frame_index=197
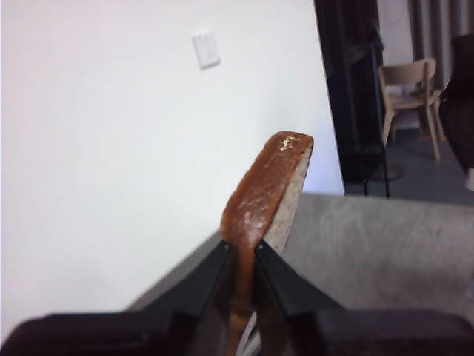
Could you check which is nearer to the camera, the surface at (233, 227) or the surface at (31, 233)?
the surface at (233, 227)
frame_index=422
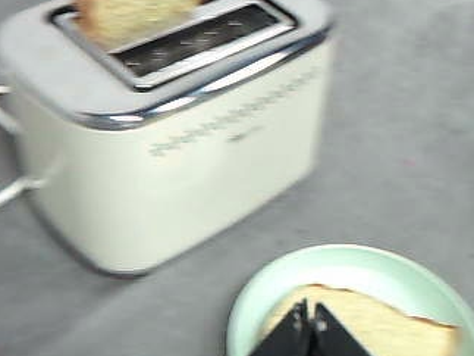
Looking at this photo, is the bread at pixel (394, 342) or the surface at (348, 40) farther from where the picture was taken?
the surface at (348, 40)
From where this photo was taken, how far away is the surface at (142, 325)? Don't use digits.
five hundred thirty-six millimetres
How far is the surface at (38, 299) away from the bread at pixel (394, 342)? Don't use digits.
two hundred eighty-five millimetres
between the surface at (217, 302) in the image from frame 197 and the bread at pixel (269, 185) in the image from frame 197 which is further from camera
the bread at pixel (269, 185) in the image from frame 197
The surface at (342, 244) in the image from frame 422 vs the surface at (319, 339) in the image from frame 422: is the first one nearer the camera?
no
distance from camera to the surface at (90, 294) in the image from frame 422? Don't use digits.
five hundred fifty-four millimetres
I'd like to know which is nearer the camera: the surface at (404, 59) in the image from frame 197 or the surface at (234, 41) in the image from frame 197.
the surface at (234, 41) in the image from frame 197
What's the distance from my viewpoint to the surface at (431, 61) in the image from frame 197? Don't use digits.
two thousand four hundred seventy-eight millimetres
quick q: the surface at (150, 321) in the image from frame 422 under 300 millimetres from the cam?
no
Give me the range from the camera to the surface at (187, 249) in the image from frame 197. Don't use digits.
nine hundred forty-eight millimetres
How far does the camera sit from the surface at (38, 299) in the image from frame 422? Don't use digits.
five hundred fifty millimetres
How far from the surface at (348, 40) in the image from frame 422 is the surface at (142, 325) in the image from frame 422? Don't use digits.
four hundred eighty-two millimetres
